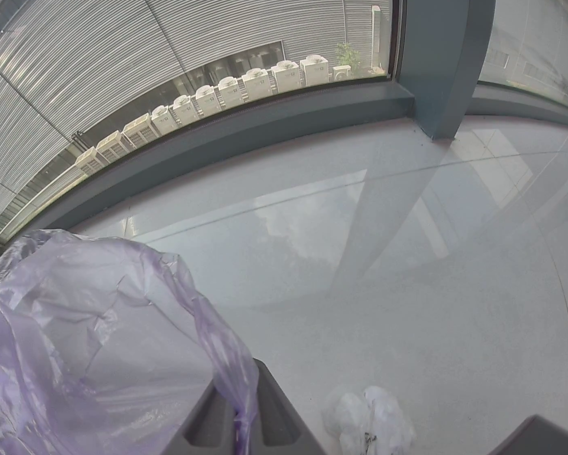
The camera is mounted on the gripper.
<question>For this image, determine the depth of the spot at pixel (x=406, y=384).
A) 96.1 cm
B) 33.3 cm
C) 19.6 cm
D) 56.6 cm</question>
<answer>C)</answer>
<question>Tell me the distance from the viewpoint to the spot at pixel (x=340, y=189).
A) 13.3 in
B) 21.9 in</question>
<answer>A)</answer>
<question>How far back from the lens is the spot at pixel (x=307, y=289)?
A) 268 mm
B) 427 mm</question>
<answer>A)</answer>
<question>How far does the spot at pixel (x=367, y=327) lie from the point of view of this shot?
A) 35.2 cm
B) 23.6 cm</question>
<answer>B)</answer>
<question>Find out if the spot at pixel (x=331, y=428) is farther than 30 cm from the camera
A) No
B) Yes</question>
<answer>A)</answer>
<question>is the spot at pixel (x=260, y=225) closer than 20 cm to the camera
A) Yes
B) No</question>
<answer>B)</answer>
